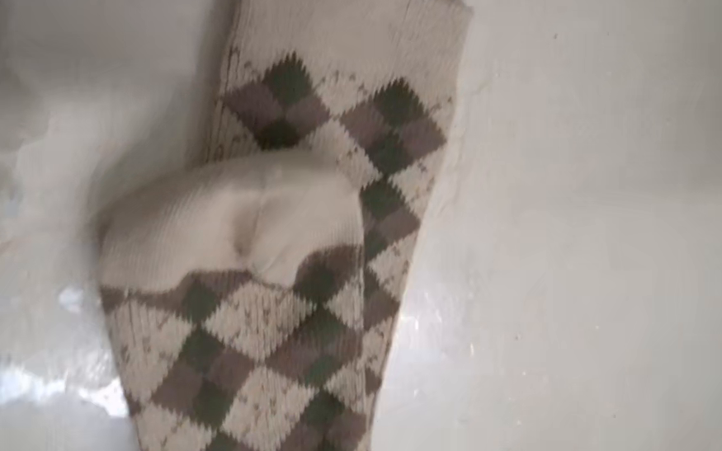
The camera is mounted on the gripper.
Check whether the distance from the camera to the surface at (582, 193) exceeds 94 mm.
(A) Yes (B) No
A
Estimate the camera's range to the surface at (467, 359).
(A) 1254 mm (B) 386 mm (C) 214 mm (D) 696 mm
C
What's the depth of the surface at (463, 342) in this frame?
(A) 881 mm (B) 340 mm (C) 547 mm (D) 211 mm
D
Estimate the distance between the camera and the surface at (337, 120).
(A) 163 mm (B) 295 mm
A
So is the surface at (211, 43) further from the camera than 300 mm, would you say?
(A) No (B) Yes
A
Nearer to camera: the surface at (556, 217), or the surface at (423, 32)?
(A) the surface at (423, 32) (B) the surface at (556, 217)
A
Can you measure the surface at (467, 359) to the surface at (337, 120)?
(A) 67 mm (B) 102 mm
B
